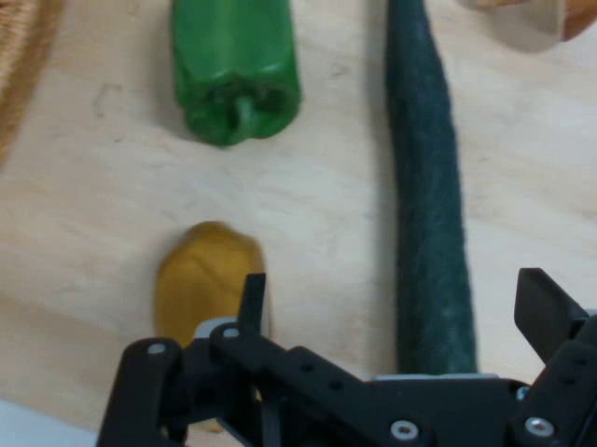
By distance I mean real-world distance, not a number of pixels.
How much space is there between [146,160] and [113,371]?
11.3cm

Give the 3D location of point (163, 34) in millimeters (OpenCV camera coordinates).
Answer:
(-81, -113, 339)

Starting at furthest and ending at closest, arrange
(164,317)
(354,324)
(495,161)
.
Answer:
1. (495,161)
2. (354,324)
3. (164,317)

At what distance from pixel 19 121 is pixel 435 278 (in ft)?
0.78

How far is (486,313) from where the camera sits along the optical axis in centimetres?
30.9

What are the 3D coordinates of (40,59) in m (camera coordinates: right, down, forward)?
(-0.145, -0.092, 0.321)

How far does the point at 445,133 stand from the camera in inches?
12.23

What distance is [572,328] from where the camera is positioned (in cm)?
14.7

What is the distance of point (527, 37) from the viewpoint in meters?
0.37

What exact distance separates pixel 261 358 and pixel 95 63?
0.858 feet

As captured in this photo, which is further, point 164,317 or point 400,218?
point 400,218

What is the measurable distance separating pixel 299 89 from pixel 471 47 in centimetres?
13.9

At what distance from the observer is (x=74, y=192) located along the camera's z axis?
0.998ft

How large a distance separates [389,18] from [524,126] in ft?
0.35

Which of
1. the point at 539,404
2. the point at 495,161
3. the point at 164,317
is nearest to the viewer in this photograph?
the point at 539,404

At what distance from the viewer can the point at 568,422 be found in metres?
0.10

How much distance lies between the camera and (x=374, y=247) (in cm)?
31.3

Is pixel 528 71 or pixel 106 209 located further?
pixel 528 71

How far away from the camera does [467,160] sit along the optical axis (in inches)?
13.30

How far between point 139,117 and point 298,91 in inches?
3.76

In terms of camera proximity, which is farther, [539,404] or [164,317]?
[164,317]

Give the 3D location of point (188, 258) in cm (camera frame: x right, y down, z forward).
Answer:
(-4.8, 1.6, 24.6)

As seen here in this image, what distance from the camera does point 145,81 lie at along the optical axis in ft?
1.08
